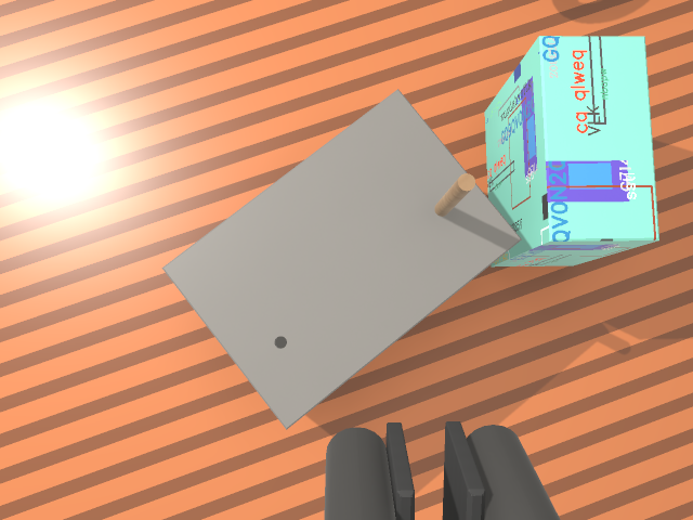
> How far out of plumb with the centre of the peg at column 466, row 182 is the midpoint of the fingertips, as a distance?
3 inches.
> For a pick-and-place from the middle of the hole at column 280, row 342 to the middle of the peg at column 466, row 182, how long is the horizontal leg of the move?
3 inches.
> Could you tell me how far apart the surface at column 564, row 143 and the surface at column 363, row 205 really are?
3 inches.
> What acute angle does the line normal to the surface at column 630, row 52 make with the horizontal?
90°.
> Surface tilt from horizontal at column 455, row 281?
0°.
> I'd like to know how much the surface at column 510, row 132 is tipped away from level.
90°.
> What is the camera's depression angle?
83°.
